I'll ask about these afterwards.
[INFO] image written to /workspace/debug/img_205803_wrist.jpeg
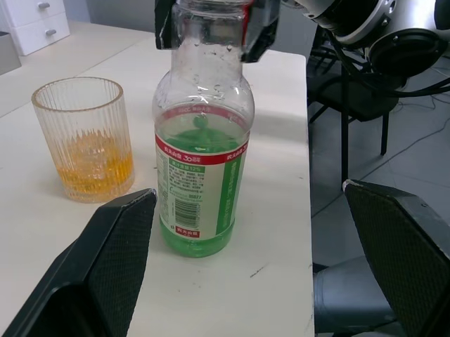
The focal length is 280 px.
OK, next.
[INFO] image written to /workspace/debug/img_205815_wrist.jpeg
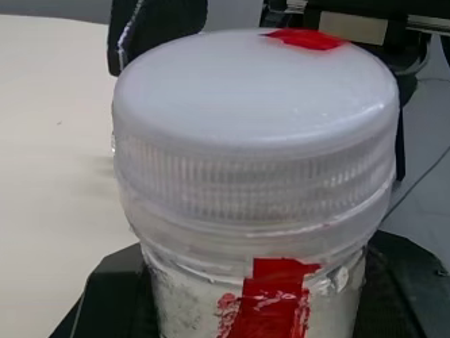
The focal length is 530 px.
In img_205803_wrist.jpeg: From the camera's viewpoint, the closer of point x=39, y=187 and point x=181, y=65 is point x=181, y=65.
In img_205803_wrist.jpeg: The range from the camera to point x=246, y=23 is 139 mm.
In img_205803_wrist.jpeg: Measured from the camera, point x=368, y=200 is 84 mm away.
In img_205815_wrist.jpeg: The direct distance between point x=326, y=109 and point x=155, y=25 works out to 54 mm.
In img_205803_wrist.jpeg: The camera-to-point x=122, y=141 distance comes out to 242 mm.
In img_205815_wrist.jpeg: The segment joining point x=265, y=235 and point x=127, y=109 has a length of 22 mm.
